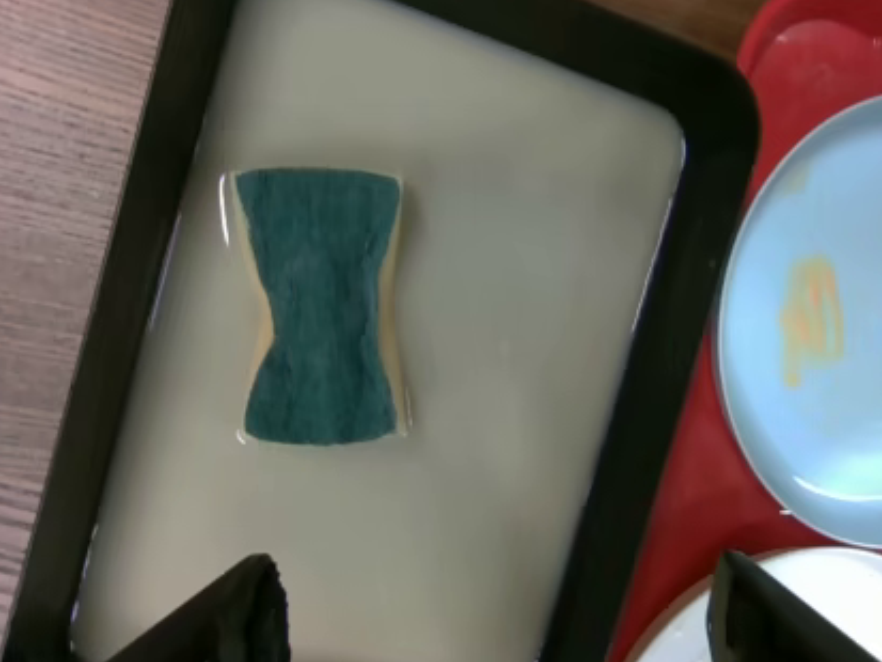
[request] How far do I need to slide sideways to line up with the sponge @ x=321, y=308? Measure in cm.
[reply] left: 5.5
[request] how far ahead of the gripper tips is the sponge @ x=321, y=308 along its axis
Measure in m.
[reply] 0.130
